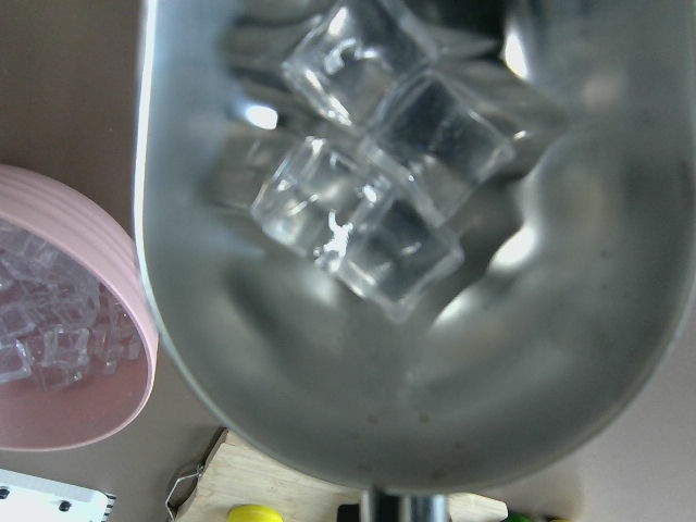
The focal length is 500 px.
(1) Where along the depth axis is the surface at 671,287, counting from the camera in millimeters? Reply in plain English.
Solution: The camera is 217 mm from the surface at 671,287.
(2) What depth does the camera see the surface at 17,483 at in millimeters? Reply in plain English.
Solution: Somewhere near 510 mm.
(3) Along the camera's depth axis, how much farther is the surface at 644,463 than the surface at 109,81 in millimeters? Reply in plain English.
Solution: by 234 mm
(4) Can you tell me whether the surface at 246,277 or the surface at 13,332 is closer to the camera? Reply in plain English.
Solution: The surface at 246,277 is the nearer one.
(5) How far is the surface at 642,370 from me, looking through this camera in millimeters? Reply in plain English.
Solution: Roughly 209 mm from the viewpoint.
(6) Tell me how far it is between the surface at 642,370 and the surface at 246,277. Use millimeters. Reply in plain English.
Solution: approx 168 mm
